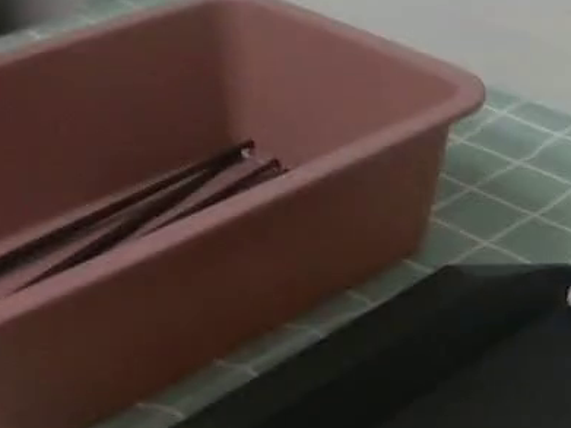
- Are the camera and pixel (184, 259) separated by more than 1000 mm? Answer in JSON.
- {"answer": false}
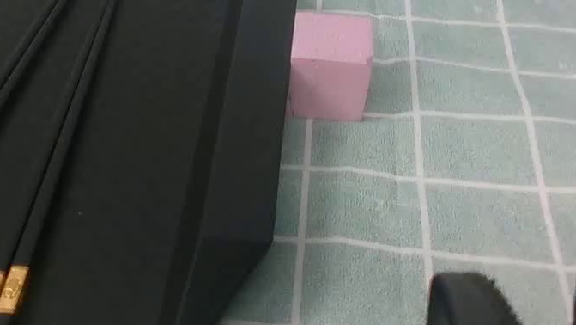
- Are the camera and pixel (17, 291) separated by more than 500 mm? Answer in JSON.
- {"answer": false}
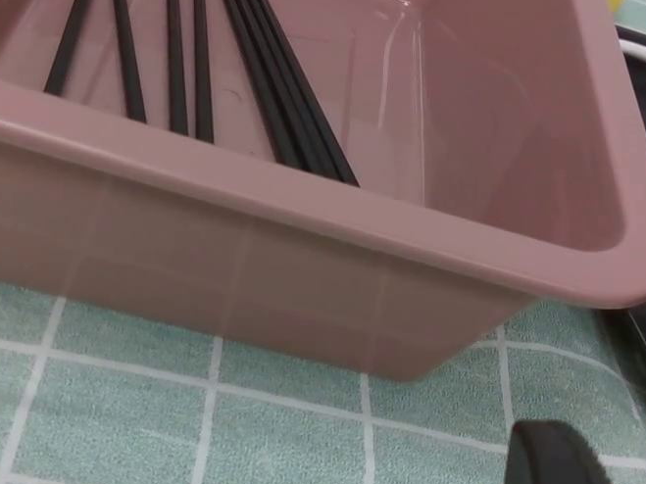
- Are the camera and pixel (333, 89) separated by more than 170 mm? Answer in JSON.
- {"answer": true}
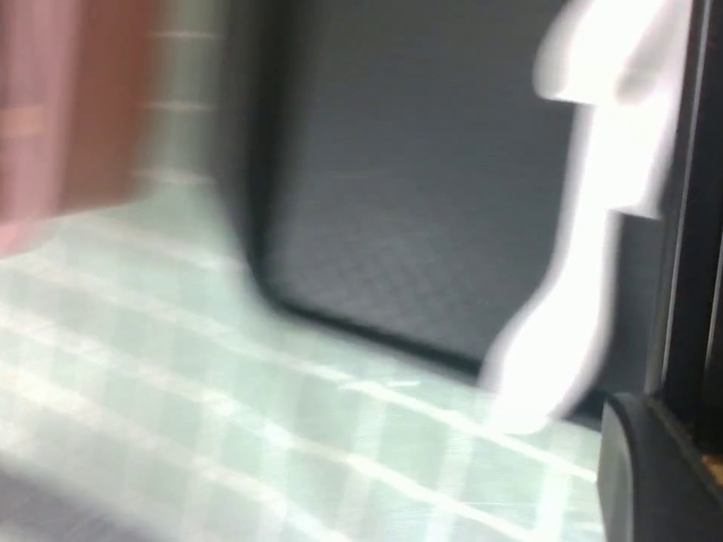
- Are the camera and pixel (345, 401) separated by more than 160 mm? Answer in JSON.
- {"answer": true}
